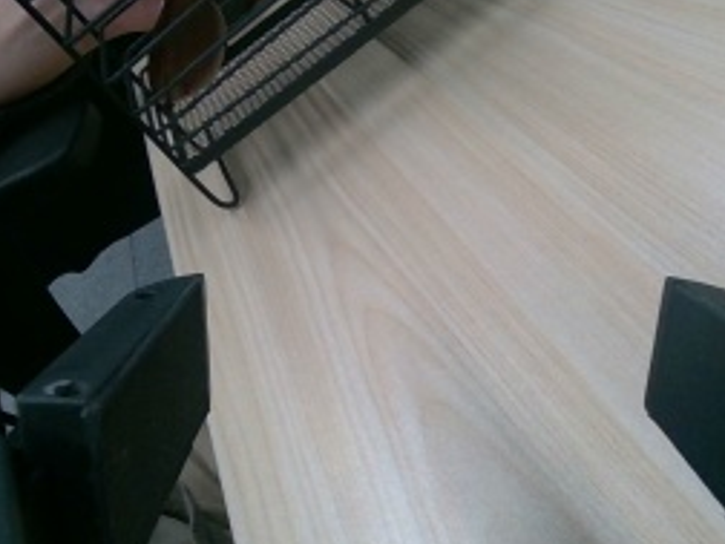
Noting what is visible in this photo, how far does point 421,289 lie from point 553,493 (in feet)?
0.25

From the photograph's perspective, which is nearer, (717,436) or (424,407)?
(717,436)

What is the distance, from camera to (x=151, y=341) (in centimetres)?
7.8

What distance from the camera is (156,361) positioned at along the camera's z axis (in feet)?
0.26

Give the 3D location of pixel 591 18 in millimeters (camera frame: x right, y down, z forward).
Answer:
(87, -96, 234)

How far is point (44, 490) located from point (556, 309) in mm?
135

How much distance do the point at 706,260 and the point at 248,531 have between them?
0.14 metres

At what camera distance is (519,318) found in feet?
0.57

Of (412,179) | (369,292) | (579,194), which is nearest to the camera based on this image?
(579,194)

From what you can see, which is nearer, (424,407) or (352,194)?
(424,407)

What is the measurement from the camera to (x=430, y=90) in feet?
0.86

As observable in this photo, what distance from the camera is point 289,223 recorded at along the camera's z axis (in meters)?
0.26

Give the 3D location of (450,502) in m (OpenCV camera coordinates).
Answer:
(0.021, 0.056, 0.153)

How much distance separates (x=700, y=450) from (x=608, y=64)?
165 mm

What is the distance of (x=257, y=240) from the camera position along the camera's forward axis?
0.854 ft

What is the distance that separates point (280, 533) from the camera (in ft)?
0.56

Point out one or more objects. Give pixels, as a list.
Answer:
- basket (292, 21)

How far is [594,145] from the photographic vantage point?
197 mm
